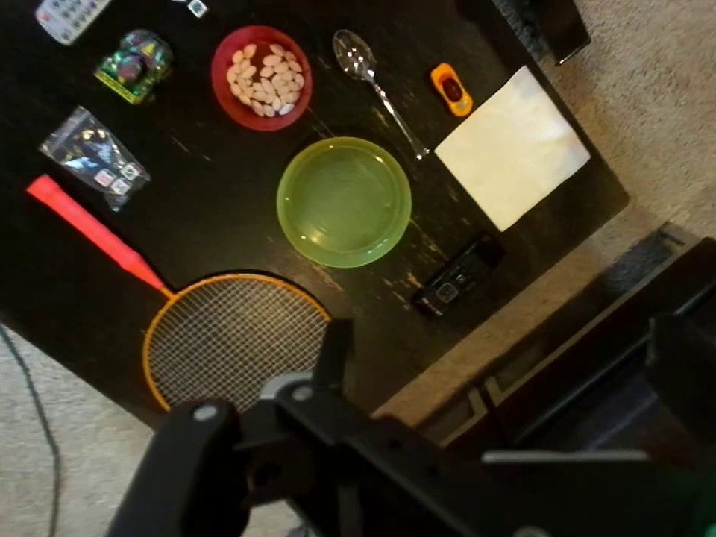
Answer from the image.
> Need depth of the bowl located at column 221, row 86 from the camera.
That's 28 inches.
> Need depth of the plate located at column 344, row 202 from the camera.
That's 31 inches.
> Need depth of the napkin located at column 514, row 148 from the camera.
That's 30 inches.
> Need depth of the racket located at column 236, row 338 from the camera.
That's 34 inches.
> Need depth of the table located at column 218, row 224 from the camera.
That's 31 inches.
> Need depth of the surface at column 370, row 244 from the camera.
That's 32 inches.
